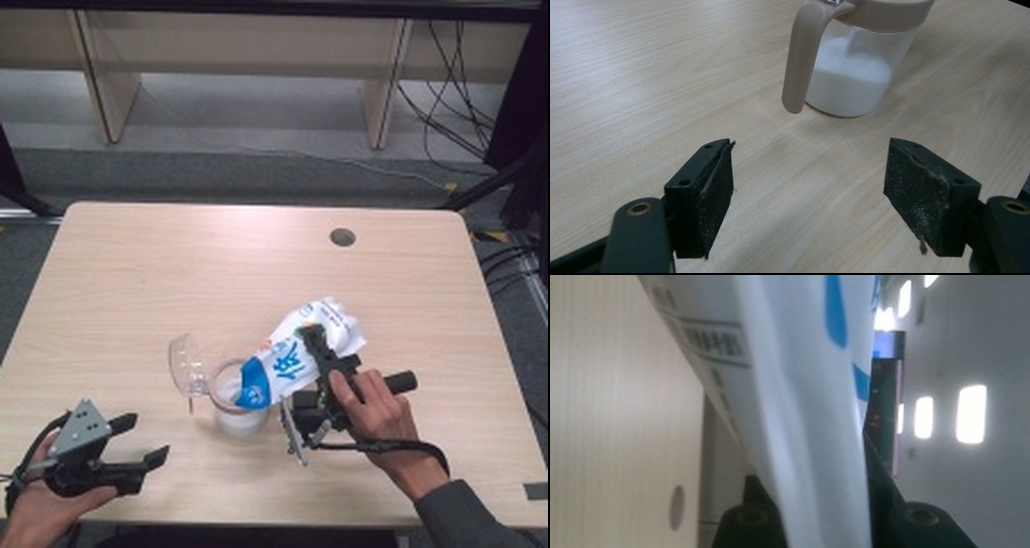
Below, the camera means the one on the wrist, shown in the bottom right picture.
Query: The point at (654, 418) or the point at (557, 386), farther from camera?
Result: the point at (654, 418)
Query: Is the point at (658, 530) nearer to the point the photo was taken from than the point at (925, 313)?
Result: yes
Query: Checking: how far is the point at (1022, 425) from my camera right now (meters)?
Result: 2.78 m
Query: Straight-line distance, the point at (654, 418) to the point at (925, 313) (meters)?
Result: 3.80 m
Query: How far off is the point at (658, 530) from the point at (1022, 425) (meters)?
Result: 2.97 m
Query: what is distance of the point at (1014, 534) to the camera
Use meters.
Result: 2.79 m
Query: Compute the depth of the point at (1005, 443) in camera coordinates. Use meters.
Result: 2.90 m
